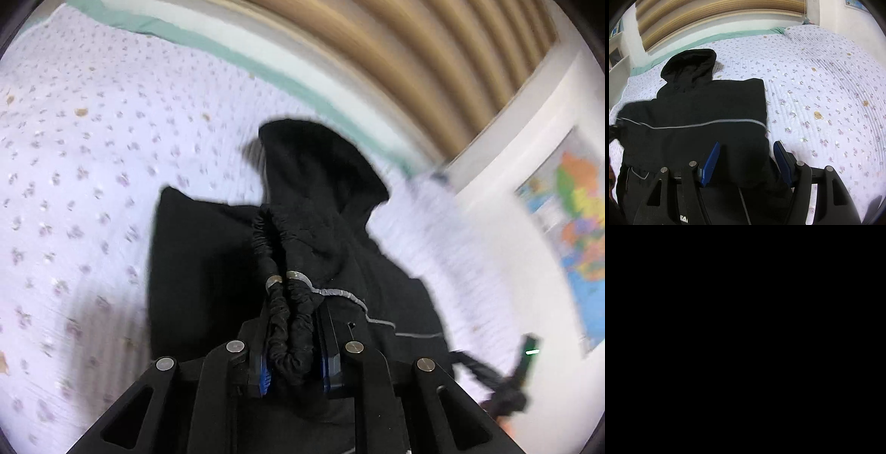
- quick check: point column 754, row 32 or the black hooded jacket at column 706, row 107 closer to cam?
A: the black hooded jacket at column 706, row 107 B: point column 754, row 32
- A: the black hooded jacket at column 706, row 107
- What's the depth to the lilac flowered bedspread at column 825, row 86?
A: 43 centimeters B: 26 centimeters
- B: 26 centimeters
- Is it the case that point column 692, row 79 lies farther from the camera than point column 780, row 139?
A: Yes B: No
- A: Yes
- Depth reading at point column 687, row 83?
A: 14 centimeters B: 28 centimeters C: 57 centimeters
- B: 28 centimeters
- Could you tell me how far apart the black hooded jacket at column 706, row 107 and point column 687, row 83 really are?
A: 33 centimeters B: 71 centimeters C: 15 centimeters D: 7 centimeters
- C: 15 centimeters
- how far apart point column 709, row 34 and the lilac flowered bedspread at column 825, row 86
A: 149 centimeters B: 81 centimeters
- B: 81 centimeters
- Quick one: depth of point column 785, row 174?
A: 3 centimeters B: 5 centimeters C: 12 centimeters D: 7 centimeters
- D: 7 centimeters
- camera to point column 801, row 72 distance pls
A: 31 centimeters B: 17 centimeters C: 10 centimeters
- A: 31 centimeters
